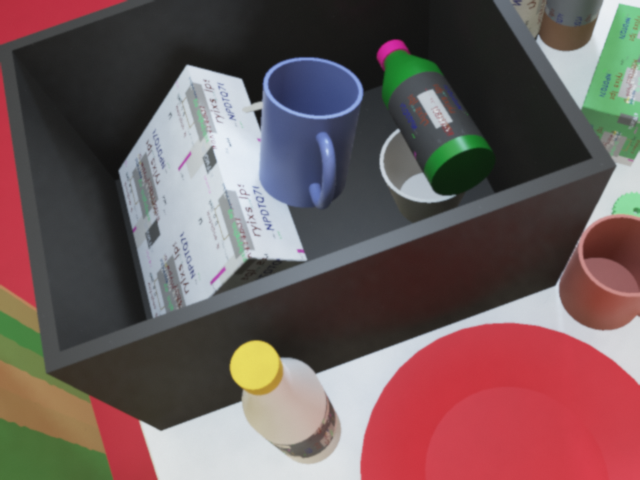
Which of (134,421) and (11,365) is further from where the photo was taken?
(134,421)

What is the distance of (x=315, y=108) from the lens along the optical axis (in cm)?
58.2

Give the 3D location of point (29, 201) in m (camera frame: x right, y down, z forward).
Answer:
(-0.215, -0.028, 0.498)

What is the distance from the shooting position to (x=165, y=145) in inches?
25.14

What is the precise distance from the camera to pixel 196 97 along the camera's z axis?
1.968ft

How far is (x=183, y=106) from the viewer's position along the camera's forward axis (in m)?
0.617

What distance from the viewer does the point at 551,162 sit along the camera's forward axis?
52.4 cm

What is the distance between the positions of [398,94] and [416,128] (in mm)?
43

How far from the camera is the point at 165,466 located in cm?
62.1

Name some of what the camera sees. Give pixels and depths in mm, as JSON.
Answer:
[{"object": "mug", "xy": [307, 135], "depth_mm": 510}]

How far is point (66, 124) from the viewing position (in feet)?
2.128

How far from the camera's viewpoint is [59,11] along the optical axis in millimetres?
1775

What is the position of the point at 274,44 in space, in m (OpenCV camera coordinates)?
(-0.044, -0.191, 0.659)

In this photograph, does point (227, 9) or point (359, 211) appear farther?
point (359, 211)

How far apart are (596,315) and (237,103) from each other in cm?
37.6

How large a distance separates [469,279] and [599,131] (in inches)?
9.24

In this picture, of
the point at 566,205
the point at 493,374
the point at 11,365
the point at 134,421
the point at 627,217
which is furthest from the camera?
the point at 134,421

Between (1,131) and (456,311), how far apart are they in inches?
54.66
